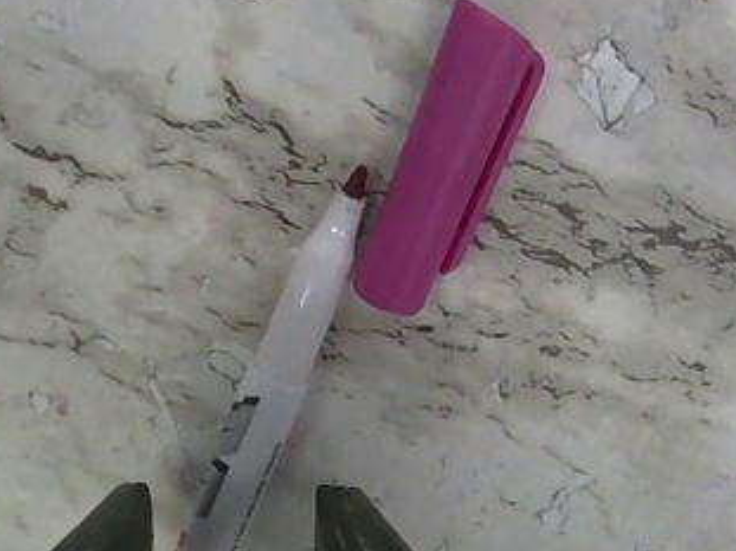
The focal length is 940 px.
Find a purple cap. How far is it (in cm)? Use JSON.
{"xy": [491, 69], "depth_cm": 11.7}
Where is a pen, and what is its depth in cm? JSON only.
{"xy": [268, 396], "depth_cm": 14.7}
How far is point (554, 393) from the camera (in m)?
0.145
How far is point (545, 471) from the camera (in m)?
0.150
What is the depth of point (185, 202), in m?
0.140
